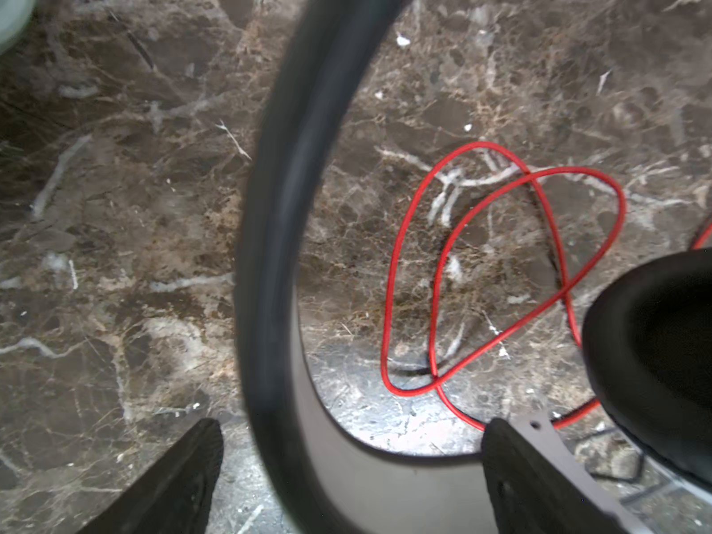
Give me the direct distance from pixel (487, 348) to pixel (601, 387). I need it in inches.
As the crow flies, pixel (487, 348) to pixel (601, 387) is 2.6 in.

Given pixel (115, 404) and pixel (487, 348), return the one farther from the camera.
Between pixel (115, 404) and pixel (487, 348), the greater distance from the camera belongs to pixel (487, 348).

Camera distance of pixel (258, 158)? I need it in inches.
As far as I can tell, pixel (258, 158) is 4.8 in from the camera.

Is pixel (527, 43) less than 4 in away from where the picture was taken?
No.

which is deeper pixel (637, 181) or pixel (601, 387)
Depth comparison of pixel (637, 181) and pixel (601, 387): the farther is pixel (637, 181).

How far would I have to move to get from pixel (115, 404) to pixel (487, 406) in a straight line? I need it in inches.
The estimated distance from pixel (487, 406) to pixel (115, 404) is 7.9 in.

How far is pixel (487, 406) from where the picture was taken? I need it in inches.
In this image, the depth of pixel (487, 406) is roughly 7.3 in.

